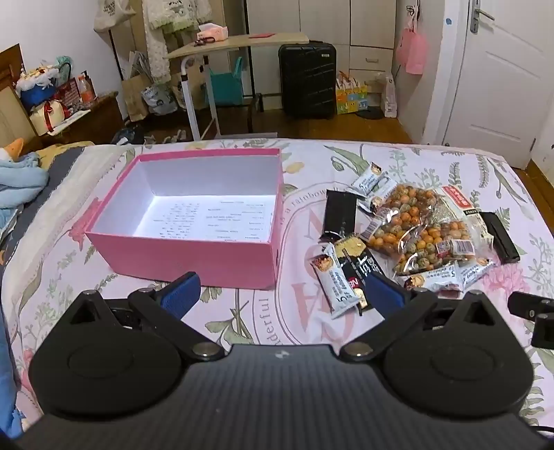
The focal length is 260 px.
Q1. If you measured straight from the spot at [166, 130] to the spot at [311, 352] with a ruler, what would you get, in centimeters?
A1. Around 182.0 centimeters.

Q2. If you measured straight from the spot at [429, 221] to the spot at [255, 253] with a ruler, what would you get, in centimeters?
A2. Around 27.9 centimeters.

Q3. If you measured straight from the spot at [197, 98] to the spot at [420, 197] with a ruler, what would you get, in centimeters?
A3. Around 145.1 centimeters.

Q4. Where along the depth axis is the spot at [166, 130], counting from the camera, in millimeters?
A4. The camera is 1582 millimeters from the spot at [166, 130].

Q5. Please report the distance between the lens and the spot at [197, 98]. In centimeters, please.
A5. Depth: 142.3 centimeters.

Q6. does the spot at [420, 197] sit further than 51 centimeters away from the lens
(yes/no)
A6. No

